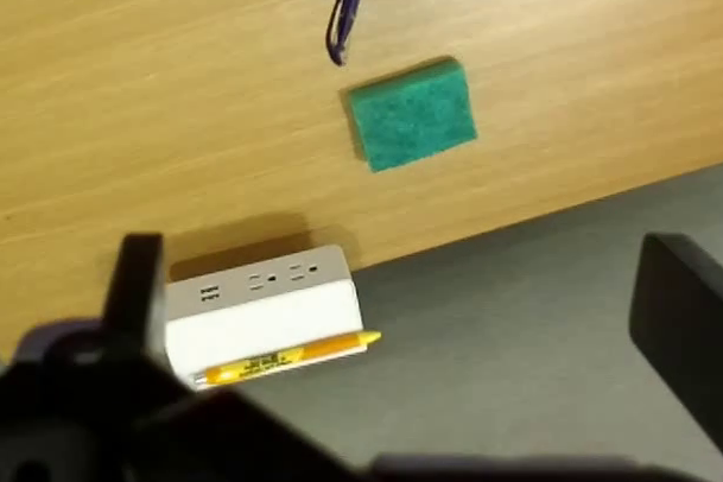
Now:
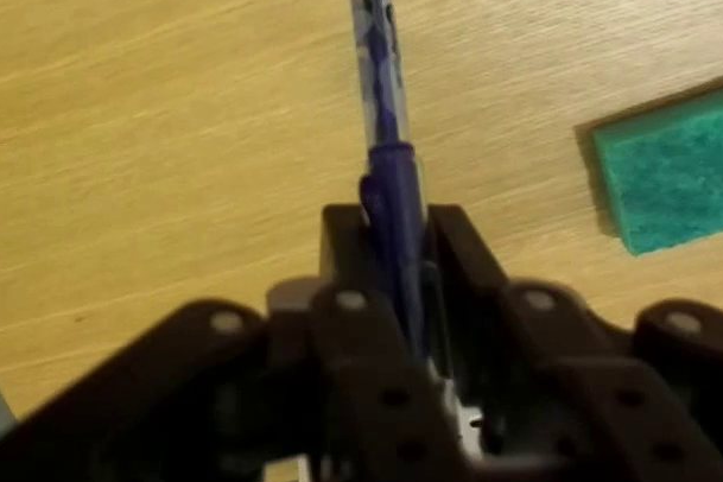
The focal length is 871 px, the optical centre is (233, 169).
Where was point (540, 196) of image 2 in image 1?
[316, 135]
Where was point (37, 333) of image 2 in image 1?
out of view
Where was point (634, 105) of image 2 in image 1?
[374, 77]
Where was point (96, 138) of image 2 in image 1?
[23, 93]
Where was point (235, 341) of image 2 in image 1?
on the gripper
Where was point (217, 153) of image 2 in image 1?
[106, 105]
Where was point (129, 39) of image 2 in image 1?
[48, 29]
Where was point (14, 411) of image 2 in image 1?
out of view
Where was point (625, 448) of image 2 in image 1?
on the gripper
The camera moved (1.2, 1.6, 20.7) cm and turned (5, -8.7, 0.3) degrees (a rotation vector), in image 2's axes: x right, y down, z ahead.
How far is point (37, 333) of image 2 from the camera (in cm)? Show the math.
Same point in image 1: out of view, so can't triangulate
Estimated depth ≈ 45.0 cm
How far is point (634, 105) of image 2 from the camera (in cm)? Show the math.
Same point in image 1: (374, 77)
Lens distortion: small
Corrected for the turn = (374, 77) rotated by (-5, 8.7, -0.3) degrees = (513, 150)
Parallax in x = 513 - 634 = -121 px
Pixels from centre = 513 - 233 = 280 px
Depth = (focal length * move right - pixels from centre * move ahead) / parallax = (871 * 1.2 - 280 * 20.7) / (-121) = (1045.2 - 5796) / (-121) = -4750.8 / (-121) = 39.3 cm
